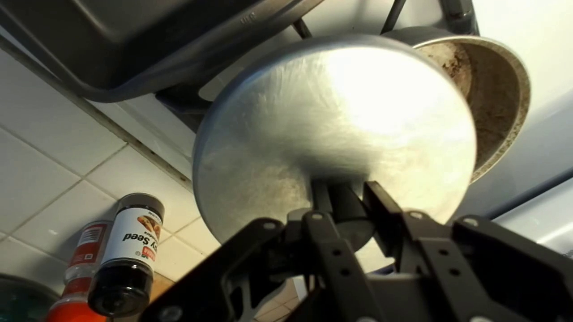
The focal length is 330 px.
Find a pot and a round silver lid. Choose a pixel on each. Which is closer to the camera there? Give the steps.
Pot: at (496, 102), depth ~ 27.6 cm
Round silver lid: at (269, 125), depth ~ 14.9 cm
Compare the depths: 14.9 < 27.6
Answer: round silver lid
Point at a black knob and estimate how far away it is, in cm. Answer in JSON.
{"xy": [347, 208], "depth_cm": 15.0}
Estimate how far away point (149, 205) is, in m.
0.32
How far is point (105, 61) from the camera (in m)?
0.21
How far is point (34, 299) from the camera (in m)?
0.37
